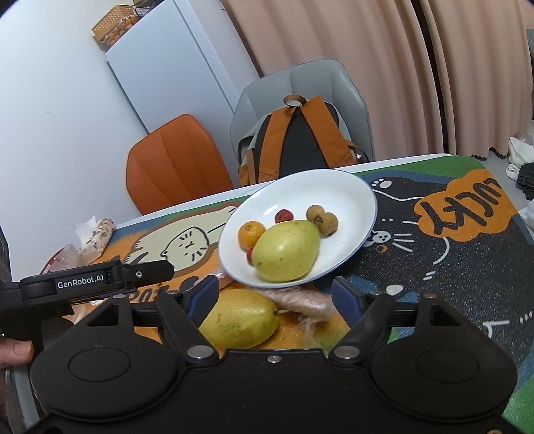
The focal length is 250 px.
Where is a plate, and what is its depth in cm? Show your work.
Position in the image: (343, 195)
Edges: (222, 266), (372, 191)
Size in pixels = sqrt((372 - 222)**2 + (266 - 191)**2) = 168 px
Actual size ~ 20.1 cm
Distance = focal length * actual size / size in pixels = 250 * 20.1 / 168 = 29.9 cm
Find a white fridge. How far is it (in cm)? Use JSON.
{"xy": [184, 59], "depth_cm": 85.6}
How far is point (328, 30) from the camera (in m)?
1.010
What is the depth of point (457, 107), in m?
1.055
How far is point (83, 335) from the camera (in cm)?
5.1
